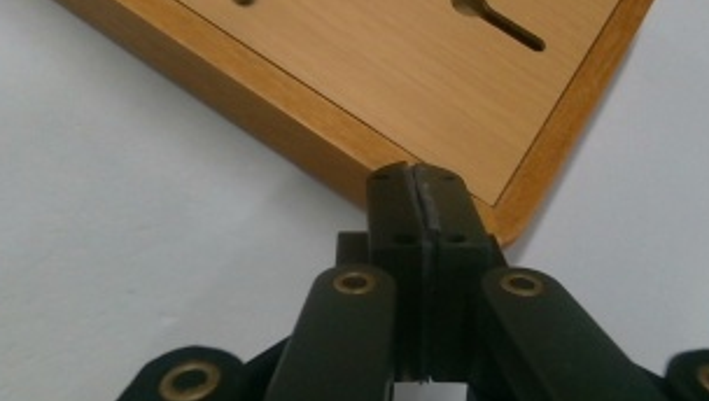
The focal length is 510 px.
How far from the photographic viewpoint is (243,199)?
0.12 metres

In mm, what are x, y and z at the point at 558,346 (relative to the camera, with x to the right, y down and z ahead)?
(25, 18, 61)

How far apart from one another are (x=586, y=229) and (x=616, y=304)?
0.02m

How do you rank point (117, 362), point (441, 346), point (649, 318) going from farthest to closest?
point (649, 318) → point (117, 362) → point (441, 346)

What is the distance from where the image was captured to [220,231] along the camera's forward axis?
0.394 ft

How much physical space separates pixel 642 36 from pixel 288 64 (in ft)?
0.41

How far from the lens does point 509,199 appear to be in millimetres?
111

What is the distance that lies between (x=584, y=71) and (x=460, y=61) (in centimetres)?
3.3

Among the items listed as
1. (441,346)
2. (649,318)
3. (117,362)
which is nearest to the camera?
(441,346)

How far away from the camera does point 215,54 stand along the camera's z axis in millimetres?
119

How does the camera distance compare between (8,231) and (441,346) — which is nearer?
(441,346)

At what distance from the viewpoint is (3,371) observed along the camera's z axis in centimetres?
10.1

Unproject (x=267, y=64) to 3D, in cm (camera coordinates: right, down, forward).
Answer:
(-2.0, -3.2, 11.9)

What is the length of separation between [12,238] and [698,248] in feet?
0.57

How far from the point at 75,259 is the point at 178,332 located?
2.9 cm

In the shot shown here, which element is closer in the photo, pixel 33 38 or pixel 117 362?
pixel 117 362

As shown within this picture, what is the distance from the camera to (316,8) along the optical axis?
5.03 inches

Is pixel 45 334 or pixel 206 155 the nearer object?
pixel 45 334

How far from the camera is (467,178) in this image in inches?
4.31

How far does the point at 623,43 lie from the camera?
0.439ft

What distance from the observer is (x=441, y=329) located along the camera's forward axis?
0.268ft

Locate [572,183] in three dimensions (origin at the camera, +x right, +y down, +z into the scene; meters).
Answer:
(0.062, -0.005, 0.140)

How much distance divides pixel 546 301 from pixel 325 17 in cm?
8.9
